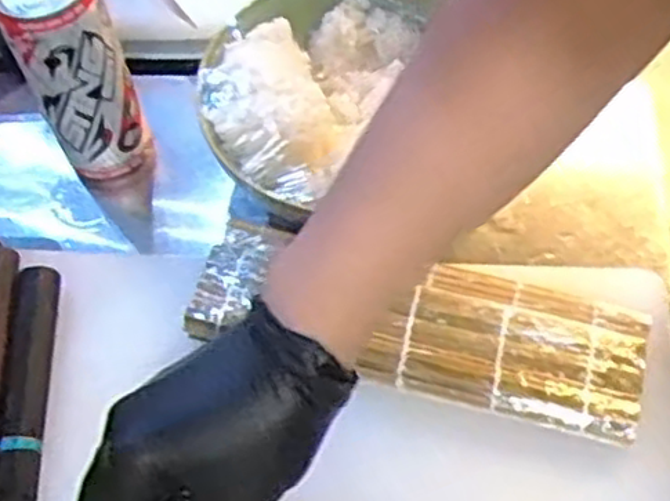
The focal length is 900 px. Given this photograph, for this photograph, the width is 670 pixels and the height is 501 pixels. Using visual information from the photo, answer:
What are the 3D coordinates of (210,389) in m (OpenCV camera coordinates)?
(-0.053, 0.060, 0.386)

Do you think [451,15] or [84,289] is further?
[84,289]

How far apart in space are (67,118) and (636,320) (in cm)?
33.5

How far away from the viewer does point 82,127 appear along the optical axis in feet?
1.73

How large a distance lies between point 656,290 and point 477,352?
0.365 feet

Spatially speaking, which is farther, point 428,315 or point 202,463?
point 428,315

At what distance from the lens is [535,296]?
1.601 feet

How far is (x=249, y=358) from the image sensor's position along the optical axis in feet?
1.25

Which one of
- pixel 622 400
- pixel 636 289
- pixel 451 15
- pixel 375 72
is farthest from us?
pixel 375 72

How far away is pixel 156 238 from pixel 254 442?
0.26m

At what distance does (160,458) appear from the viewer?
37.4 centimetres

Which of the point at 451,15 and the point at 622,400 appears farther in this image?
the point at 622,400

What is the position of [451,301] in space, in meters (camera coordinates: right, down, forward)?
(0.062, 0.027, 0.480)

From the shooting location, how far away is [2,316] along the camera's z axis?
1.563 ft

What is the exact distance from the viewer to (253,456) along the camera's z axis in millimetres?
376

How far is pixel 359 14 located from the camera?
562mm

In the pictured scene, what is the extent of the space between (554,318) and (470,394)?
63 mm

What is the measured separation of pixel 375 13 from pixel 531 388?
25.4 cm

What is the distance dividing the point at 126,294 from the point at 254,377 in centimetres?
15.6

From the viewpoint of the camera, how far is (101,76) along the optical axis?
50.1cm

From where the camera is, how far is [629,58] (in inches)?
14.46

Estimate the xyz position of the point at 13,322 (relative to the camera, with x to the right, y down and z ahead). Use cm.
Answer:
(-17.3, 3.9, 48.0)

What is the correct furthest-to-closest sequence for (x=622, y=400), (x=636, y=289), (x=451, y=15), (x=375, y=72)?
(x=375, y=72) > (x=636, y=289) > (x=622, y=400) > (x=451, y=15)
